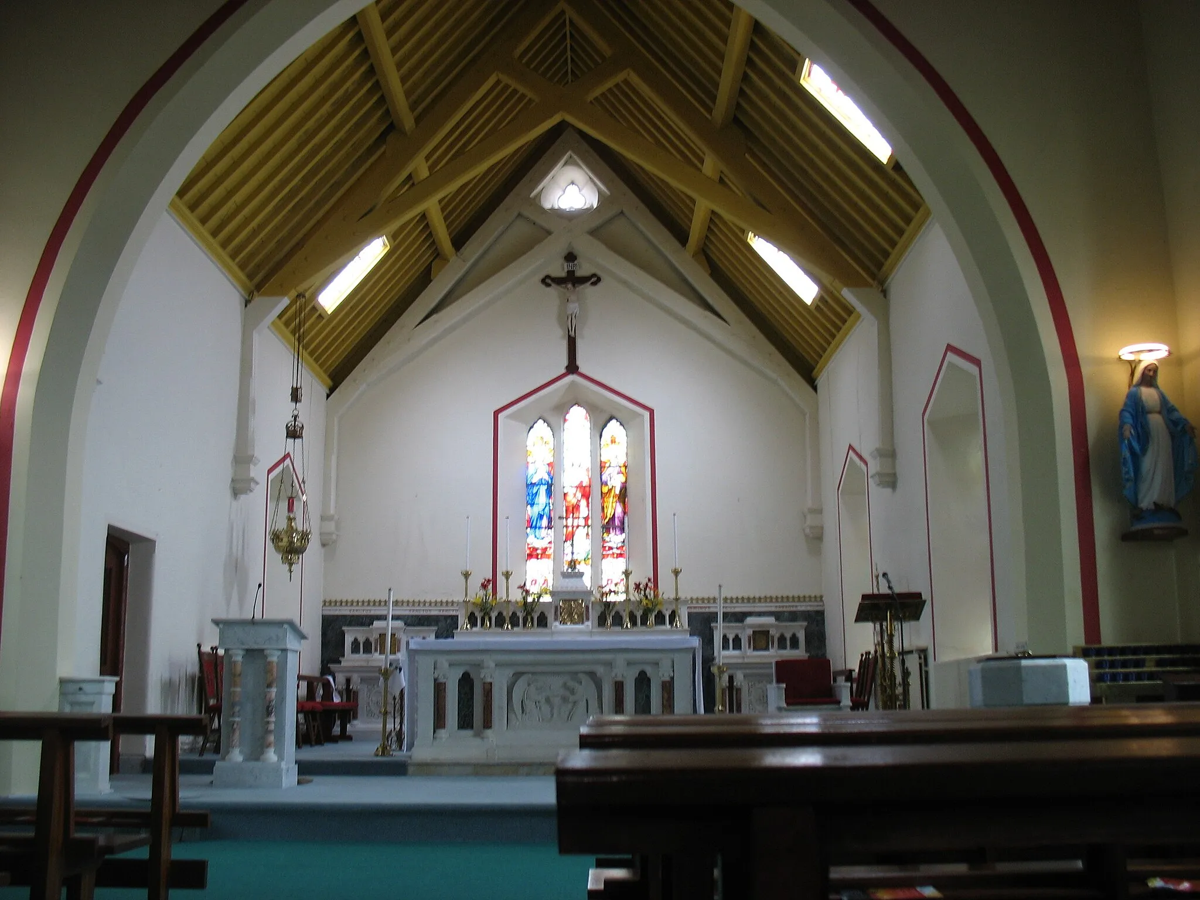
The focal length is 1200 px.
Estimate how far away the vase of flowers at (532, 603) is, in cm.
1021.9
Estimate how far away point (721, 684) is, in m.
7.934
